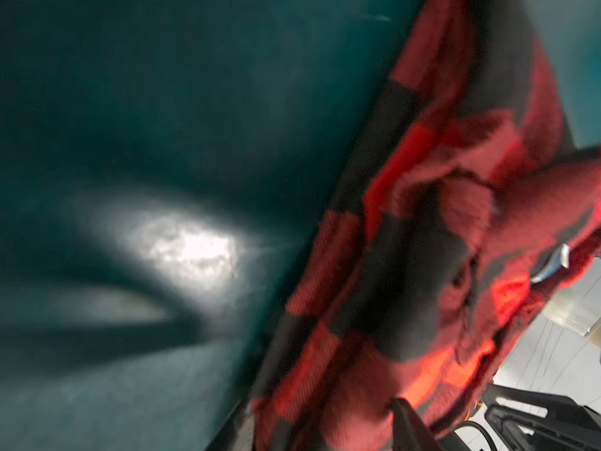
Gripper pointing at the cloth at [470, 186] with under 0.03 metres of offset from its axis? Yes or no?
No.
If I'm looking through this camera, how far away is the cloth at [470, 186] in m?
0.077 metres.
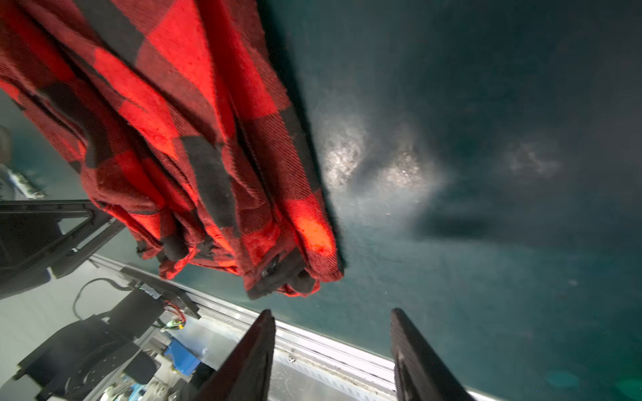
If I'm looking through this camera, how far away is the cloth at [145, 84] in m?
0.102 metres.
